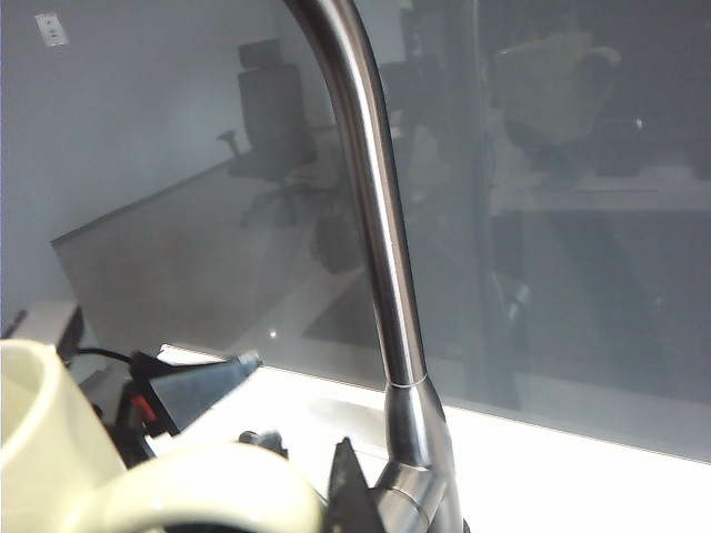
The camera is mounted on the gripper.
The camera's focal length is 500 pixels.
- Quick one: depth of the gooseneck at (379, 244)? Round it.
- around 26 cm
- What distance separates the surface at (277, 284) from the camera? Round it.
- around 42 cm
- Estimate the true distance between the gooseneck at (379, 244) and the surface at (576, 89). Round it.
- around 12 cm
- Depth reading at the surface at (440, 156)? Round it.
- around 30 cm
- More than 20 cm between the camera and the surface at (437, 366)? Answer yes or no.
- yes
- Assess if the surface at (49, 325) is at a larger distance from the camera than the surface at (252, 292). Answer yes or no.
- no
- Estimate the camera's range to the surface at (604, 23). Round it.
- around 23 cm
